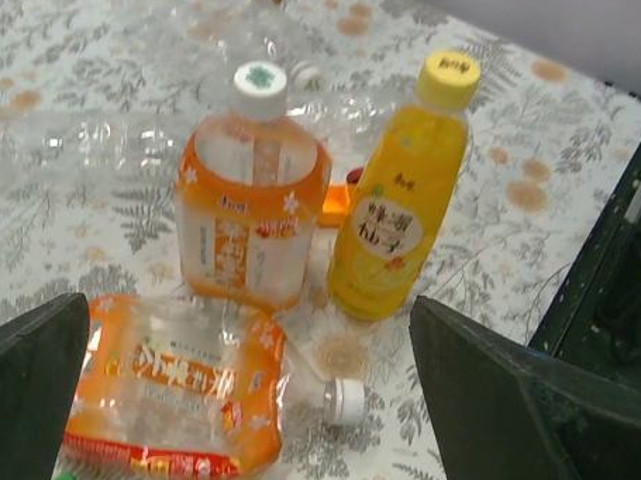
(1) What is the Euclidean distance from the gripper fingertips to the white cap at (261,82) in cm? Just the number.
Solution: 18.0
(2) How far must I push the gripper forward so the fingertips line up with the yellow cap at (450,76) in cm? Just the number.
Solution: 16.3
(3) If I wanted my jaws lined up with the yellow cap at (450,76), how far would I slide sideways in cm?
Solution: 9.9 to the right
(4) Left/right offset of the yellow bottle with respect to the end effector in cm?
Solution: 8.9 to the right
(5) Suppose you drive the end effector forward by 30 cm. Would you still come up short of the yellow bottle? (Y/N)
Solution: N
